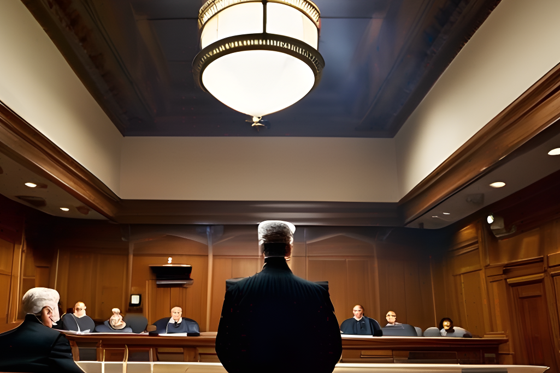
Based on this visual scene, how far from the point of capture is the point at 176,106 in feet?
18.8

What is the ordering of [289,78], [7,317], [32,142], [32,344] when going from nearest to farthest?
[32,344] → [289,78] → [32,142] → [7,317]

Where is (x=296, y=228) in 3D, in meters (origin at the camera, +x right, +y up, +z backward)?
(0.21, -0.53, -6.06)

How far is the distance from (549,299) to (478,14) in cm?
289

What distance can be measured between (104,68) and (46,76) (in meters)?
0.74

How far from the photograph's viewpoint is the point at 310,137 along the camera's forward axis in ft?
19.0

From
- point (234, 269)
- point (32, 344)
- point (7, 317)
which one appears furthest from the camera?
point (234, 269)

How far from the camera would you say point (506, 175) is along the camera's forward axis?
15.3ft

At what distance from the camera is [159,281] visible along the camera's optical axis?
6.60 meters

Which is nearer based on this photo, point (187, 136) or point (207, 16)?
point (207, 16)

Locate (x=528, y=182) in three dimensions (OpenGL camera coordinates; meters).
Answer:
(2.42, 0.03, -4.78)

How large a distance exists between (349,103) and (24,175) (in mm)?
3705

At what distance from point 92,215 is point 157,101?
1703 millimetres

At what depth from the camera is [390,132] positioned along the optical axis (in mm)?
6231

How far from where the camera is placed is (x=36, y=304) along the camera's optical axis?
2.19 metres

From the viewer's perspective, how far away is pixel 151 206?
223 inches

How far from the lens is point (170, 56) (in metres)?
5.17

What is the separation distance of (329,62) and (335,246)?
7.39ft

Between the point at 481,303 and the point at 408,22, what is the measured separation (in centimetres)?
358

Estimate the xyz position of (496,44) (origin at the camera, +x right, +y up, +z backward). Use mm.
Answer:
(1877, 1236, -4260)

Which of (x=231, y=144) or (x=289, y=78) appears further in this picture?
(x=231, y=144)

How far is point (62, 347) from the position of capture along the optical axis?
2.08m

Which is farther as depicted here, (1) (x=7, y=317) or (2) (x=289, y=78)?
(1) (x=7, y=317)
